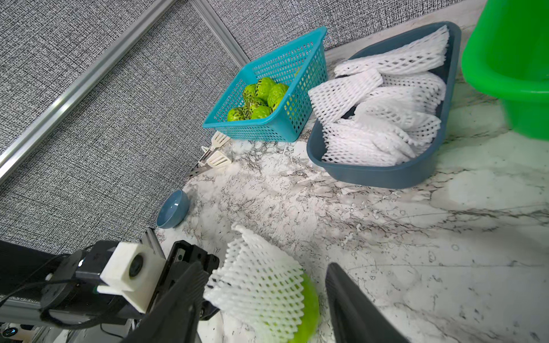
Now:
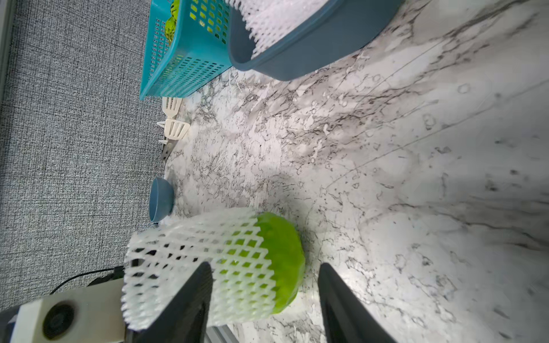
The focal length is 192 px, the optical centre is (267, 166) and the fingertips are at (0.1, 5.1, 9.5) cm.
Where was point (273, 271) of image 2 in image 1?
[303, 313]
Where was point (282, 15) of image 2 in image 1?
[356, 150]
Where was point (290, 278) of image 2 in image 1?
[310, 326]
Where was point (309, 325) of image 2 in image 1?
out of view
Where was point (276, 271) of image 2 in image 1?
[304, 314]
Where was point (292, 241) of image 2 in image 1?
[315, 299]
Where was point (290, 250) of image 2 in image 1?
[314, 305]
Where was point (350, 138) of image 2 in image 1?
[376, 242]
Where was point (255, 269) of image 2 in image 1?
[294, 304]
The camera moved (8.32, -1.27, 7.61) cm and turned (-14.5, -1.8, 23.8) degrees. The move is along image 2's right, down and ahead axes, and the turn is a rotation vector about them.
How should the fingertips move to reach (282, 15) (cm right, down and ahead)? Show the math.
In image 1: (356, 150)
Lens distortion: small
Corrected for the turn = (356, 150) rotated by (14.5, 1.8, -23.8) degrees = (345, 59)
Disparity in x = 345 - 282 = 63 px
Pixels from centre = 345 - 267 = 78 px
Depth = (focal length * move right - pixels from centre * move ahead) / disparity = (192 * 8.32 - 78 * 7.61) / 63 = (1597.44 - 593.58) / 63 = 1003.86 / 63 = 15.9 cm
Right of the camera: about 1.3 cm
Down from the camera: about -11.6 cm
Offset = (right, down, depth) - fingertips = (1.3, -11.6, 15.9) - (0.1, 5.1, 9.5) = (1.2, -16.7, 6.4) cm
Between the fingers? no
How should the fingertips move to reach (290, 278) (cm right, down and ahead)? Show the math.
In image 1: (310, 326)
Lens distortion: small
Corrected for the turn = (310, 326) rotated by (14.5, 1.8, -23.8) degrees = (354, 233)
Disparity in x = 354 - 290 = 64 px
Pixels from centre = 354 - 267 = 87 px
Depth = (focal length * move right - pixels from centre * move ahead) / disparity = (192 * 8.32 - 87 * 7.61) / 64 = (1597.44 - 662.07) / 64 = 935.37 / 64 = 14.6 cm
Right of the camera: about 1.8 cm
Down from the camera: about 7.9 cm
Offset = (right, down, depth) - fingertips = (1.8, 7.9, 14.6) - (0.1, 5.1, 9.5) = (1.7, 2.8, 5.1) cm
Between the fingers? no
